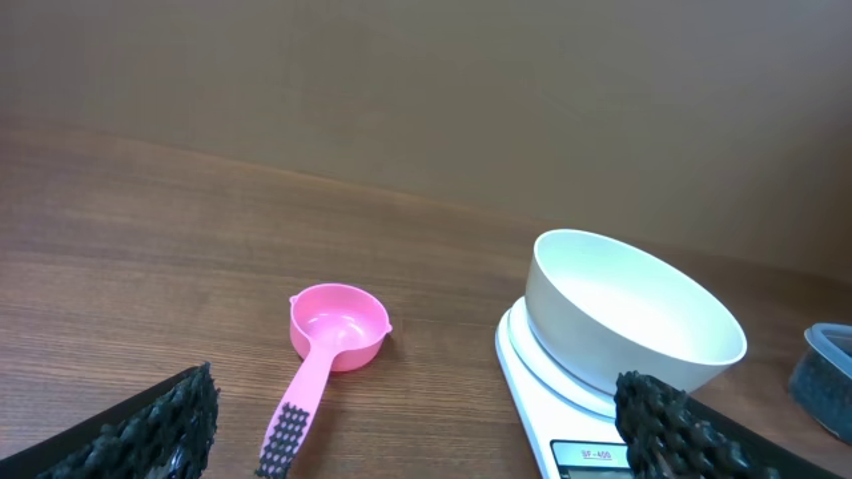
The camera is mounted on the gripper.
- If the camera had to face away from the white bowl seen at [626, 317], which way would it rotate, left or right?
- left
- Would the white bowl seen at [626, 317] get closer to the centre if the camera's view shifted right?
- yes
